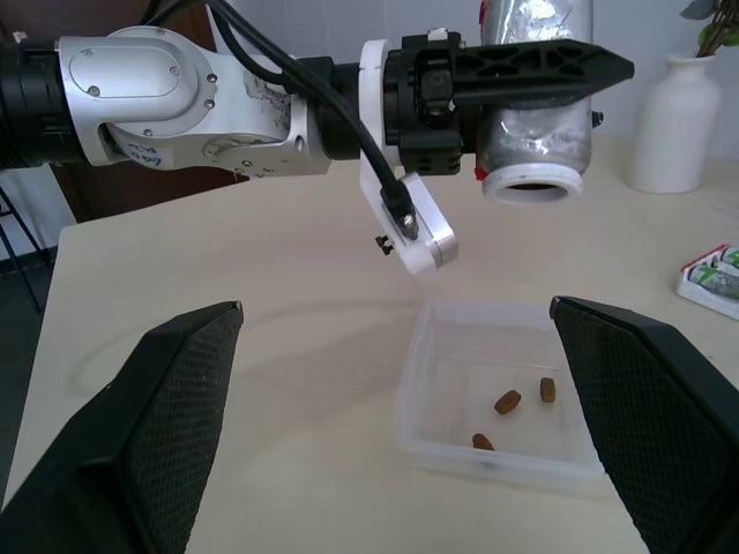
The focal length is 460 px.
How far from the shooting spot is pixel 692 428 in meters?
0.06

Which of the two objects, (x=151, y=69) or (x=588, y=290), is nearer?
(x=151, y=69)

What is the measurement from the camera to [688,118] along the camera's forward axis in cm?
48.4

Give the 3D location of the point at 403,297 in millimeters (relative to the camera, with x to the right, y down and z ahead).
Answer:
(32, 18, 393)

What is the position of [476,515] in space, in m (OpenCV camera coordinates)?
(0.055, 0.121, 0.228)

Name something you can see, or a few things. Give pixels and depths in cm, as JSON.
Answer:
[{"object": "box", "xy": [498, 399], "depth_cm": 28.6}, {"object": "jar", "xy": [535, 114], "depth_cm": 19.4}]

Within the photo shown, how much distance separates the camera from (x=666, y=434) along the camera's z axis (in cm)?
6.5

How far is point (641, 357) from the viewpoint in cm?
7.2

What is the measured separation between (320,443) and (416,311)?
0.14 m

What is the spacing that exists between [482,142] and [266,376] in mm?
220

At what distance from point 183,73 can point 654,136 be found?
1.665ft

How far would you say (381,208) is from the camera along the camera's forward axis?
0.645ft

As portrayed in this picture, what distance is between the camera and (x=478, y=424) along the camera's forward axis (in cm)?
27.3

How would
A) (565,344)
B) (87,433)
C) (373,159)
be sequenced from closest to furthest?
(87,433)
(565,344)
(373,159)

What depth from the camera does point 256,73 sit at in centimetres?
20.9

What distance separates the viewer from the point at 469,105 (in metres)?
0.20

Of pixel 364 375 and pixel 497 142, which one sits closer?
pixel 497 142

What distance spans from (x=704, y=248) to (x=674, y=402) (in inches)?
17.41
